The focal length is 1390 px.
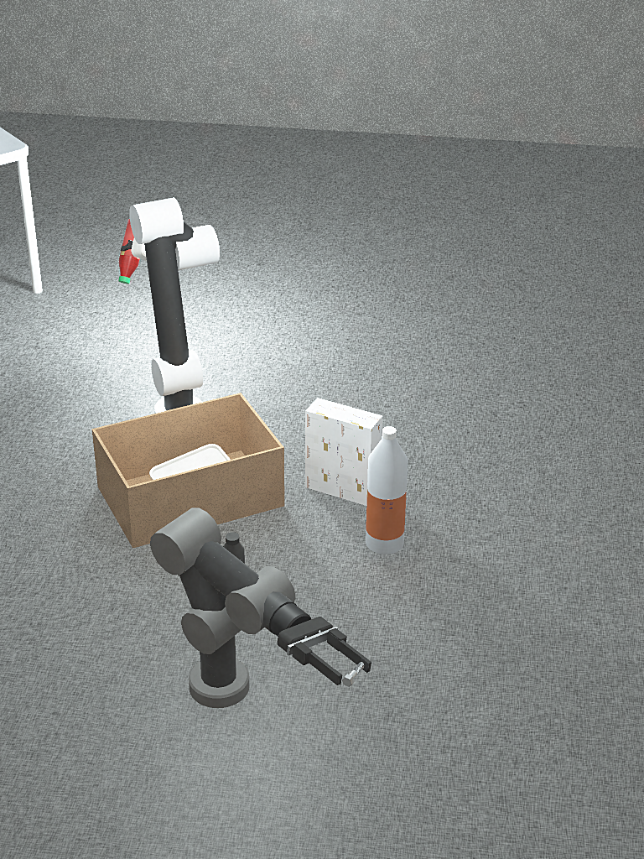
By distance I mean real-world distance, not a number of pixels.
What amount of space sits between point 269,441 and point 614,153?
95.25 inches

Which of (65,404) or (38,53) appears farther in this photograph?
(38,53)

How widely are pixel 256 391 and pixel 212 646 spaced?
119.1 cm

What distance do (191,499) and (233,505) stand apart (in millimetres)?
113

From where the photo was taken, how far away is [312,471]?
332.5 cm

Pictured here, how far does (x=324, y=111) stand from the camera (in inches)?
205.59

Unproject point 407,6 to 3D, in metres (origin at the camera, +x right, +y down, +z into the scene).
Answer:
(0.305, -1.515, 4.960)

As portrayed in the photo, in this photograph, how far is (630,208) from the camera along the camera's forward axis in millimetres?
4698

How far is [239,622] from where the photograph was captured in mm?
2645

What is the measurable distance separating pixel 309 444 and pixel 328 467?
0.236 ft

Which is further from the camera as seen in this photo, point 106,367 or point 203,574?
point 106,367

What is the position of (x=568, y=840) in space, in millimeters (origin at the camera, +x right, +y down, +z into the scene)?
(441, 738, 2484)

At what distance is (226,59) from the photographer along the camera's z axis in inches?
203.07

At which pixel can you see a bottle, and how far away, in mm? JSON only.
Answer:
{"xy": [386, 495], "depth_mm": 3060}

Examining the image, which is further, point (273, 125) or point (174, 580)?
point (273, 125)

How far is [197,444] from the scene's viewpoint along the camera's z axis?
341.6 cm

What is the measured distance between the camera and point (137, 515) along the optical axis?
312.2cm

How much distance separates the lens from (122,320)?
158.89 inches
